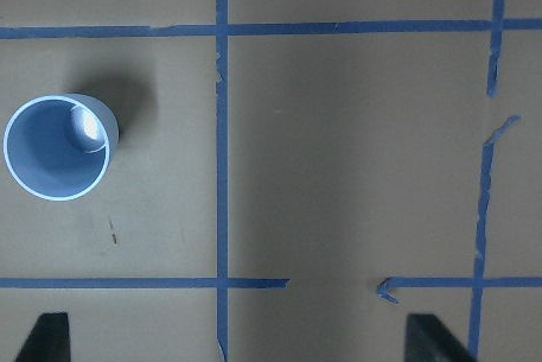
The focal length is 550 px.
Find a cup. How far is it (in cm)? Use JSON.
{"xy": [62, 138], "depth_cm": 49.9}
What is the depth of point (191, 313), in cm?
53.0
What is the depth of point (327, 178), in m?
0.50
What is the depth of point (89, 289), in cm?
53.0
